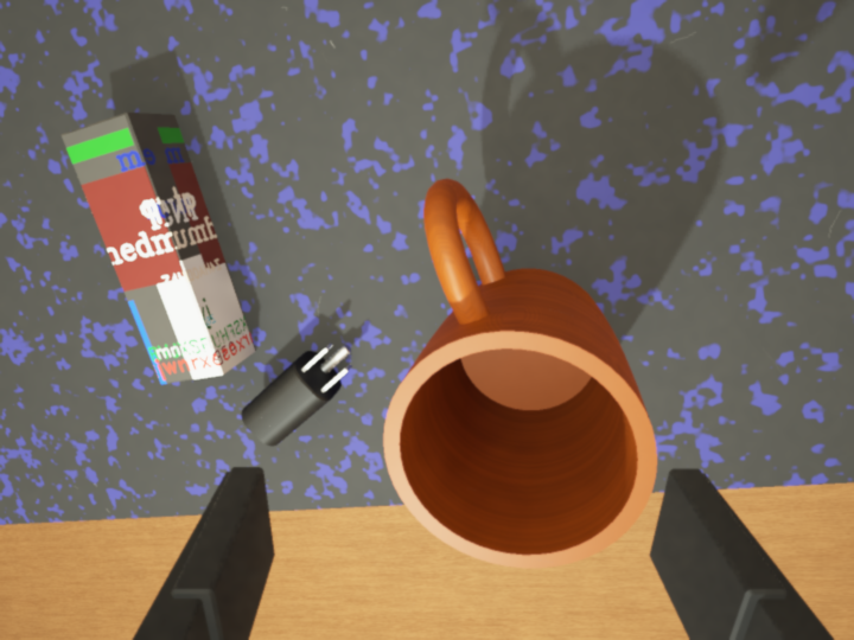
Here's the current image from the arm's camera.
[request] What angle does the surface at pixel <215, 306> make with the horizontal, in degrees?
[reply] 90
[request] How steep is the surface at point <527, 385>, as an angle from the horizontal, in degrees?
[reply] 0
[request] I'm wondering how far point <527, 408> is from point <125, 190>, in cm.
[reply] 19
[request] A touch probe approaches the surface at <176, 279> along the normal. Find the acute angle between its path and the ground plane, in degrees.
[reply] 90
